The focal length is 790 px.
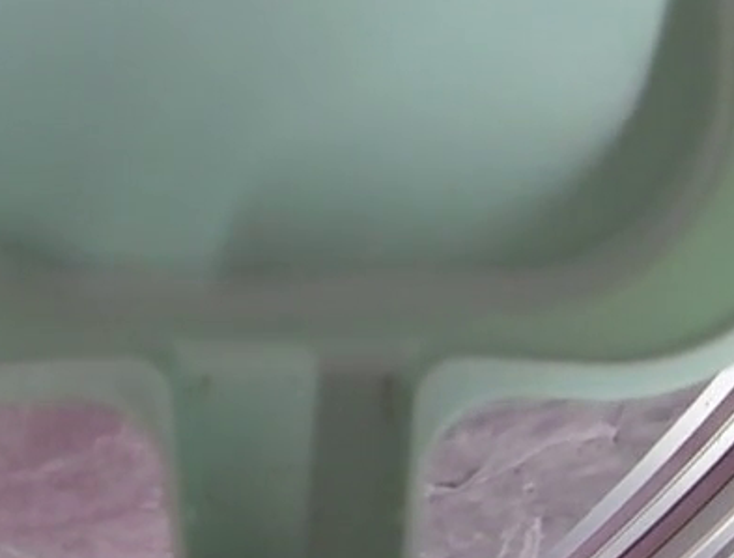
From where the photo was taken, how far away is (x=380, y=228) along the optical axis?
117 mm

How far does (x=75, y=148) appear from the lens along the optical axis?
0.367 ft

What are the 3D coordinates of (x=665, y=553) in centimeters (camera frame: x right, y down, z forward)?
(8.8, 8.0, 20.7)

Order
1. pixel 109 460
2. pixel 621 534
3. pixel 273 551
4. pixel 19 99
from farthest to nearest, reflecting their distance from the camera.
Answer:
pixel 621 534
pixel 109 460
pixel 19 99
pixel 273 551

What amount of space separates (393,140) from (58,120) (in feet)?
0.166

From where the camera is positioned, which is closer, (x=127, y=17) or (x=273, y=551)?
(x=273, y=551)

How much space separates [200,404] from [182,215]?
0.048 m

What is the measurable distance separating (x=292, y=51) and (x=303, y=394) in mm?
59

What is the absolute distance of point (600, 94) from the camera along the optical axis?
0.375 ft

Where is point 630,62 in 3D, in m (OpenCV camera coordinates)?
(0.041, -0.033, 0.113)

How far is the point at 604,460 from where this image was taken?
0.180 m

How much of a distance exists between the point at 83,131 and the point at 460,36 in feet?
0.192

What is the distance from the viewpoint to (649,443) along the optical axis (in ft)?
0.587

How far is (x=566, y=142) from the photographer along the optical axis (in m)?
0.115

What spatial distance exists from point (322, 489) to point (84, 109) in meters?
0.070

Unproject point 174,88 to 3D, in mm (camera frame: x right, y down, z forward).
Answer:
(-28, -28, 113)

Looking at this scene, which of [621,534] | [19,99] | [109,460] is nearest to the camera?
[19,99]

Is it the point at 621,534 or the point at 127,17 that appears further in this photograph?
the point at 621,534

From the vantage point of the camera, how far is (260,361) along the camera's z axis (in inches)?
2.93

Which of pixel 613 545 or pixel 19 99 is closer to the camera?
pixel 19 99

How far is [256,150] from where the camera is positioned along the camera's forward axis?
0.115 metres

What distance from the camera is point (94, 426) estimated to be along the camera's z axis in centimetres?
16.3
